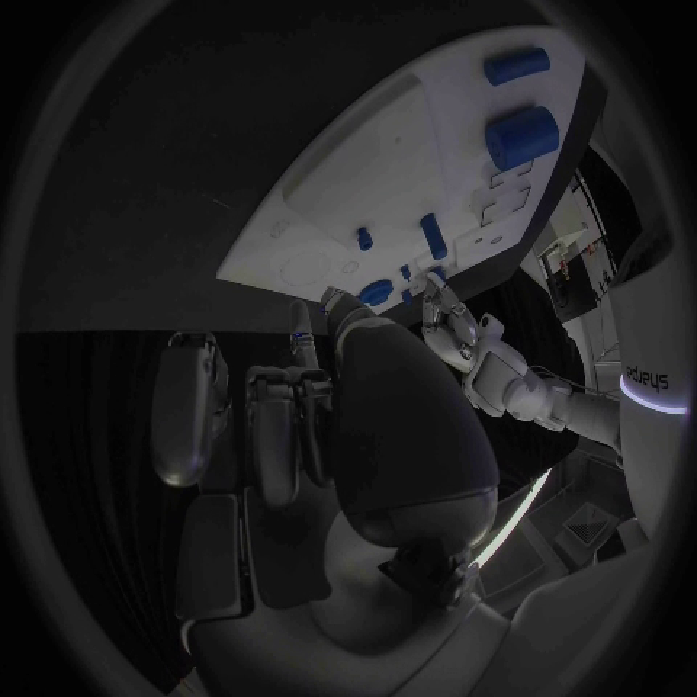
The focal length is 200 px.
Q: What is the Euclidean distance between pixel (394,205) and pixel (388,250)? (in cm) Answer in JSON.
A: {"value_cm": 7.5}
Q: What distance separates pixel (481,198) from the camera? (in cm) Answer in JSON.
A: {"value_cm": 15.7}
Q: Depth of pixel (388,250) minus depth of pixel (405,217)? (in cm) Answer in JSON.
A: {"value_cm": 5.7}
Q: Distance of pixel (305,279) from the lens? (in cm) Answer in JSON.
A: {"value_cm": 24.5}
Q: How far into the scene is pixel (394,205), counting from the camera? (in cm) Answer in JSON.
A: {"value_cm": 14.9}
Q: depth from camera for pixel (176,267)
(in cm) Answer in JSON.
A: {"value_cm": 14.5}
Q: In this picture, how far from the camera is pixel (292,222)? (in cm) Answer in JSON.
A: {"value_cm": 15.4}
